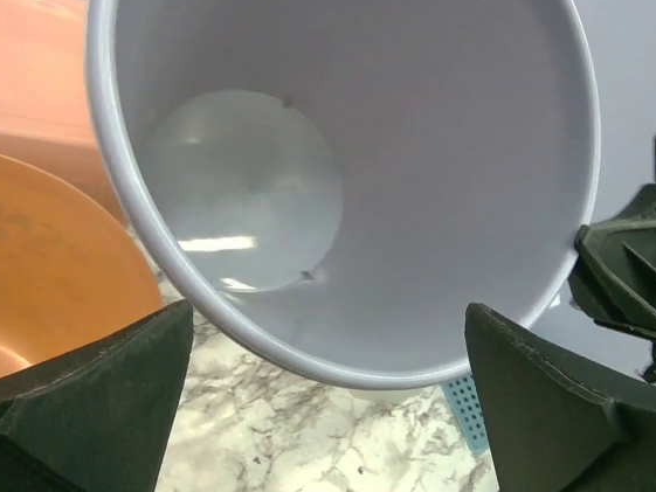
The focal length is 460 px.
the orange bucket @ (x=60, y=277) side relative to gripper (left/right) = left
the large container @ (x=351, y=154) distance from viewpoint (m) = 0.299
lateral correction for the large container @ (x=351, y=154) (m) = 0.009 to the right
the orange bucket @ (x=60, y=277) along-axis offset from the gripper tips (m) = 0.138
